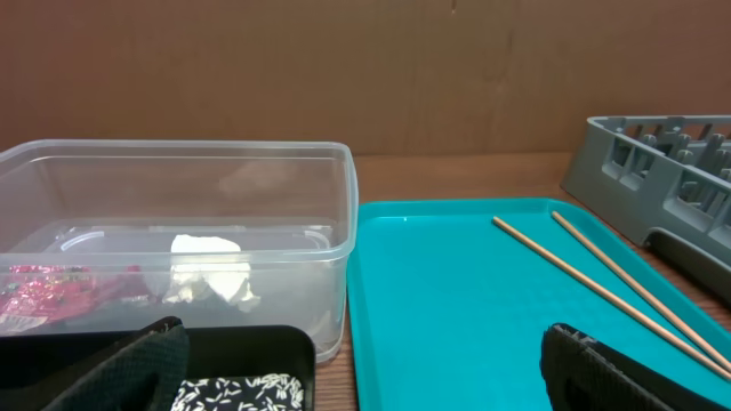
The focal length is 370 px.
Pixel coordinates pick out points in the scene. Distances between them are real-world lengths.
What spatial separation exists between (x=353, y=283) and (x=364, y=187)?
0.20 meters

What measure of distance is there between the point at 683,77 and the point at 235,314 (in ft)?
2.60

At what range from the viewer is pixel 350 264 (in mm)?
371

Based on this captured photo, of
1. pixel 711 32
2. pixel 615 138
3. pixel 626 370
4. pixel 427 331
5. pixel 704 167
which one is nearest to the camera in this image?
pixel 626 370

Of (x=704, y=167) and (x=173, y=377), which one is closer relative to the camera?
(x=173, y=377)

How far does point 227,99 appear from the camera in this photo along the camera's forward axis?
1.798ft

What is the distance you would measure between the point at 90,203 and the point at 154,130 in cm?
21.4

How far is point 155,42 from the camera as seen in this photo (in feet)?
1.63

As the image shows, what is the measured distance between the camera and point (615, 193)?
0.46 meters

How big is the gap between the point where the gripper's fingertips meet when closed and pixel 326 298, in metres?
0.15

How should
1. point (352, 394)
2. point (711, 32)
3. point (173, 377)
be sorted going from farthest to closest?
point (711, 32) > point (352, 394) > point (173, 377)

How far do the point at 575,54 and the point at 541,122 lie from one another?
11.4 cm

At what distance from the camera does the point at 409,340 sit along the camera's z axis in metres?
0.30

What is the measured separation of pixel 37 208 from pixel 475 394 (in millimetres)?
428

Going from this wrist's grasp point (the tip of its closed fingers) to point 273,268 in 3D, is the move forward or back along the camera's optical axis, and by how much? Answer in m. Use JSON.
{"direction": "forward", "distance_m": 0.132}

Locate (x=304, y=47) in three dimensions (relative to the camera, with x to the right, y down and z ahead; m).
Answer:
(-0.088, -0.225, 0.523)

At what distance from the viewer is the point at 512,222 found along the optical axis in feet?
1.48

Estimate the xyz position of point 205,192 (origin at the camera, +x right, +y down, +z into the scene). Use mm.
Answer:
(-169, -15, 388)

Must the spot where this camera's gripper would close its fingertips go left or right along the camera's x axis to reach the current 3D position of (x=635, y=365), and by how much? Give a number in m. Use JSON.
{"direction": "right", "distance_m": 0.052}

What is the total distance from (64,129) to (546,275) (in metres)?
0.68

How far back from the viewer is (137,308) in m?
0.24

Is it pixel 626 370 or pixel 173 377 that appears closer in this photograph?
pixel 626 370

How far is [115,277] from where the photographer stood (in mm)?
225

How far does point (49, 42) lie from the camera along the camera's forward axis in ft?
1.59

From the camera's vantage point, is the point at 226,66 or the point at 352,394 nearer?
the point at 352,394

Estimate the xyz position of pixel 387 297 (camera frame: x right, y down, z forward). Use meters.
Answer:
(0.019, 0.082, 0.337)

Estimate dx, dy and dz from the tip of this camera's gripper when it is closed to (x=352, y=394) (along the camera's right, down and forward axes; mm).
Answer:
(-9, 97, 161)
